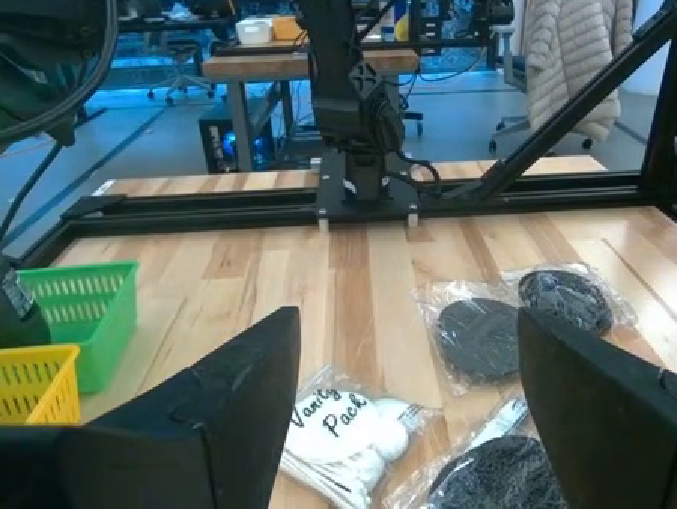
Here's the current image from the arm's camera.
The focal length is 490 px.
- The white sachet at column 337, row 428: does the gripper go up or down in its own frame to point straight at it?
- Down.
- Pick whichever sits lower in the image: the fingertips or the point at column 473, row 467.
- The point at column 473, row 467.
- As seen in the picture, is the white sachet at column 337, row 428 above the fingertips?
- No.
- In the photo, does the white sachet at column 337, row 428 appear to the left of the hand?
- Yes.
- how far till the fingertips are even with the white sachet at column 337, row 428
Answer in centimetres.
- Approximately 15.1 cm.
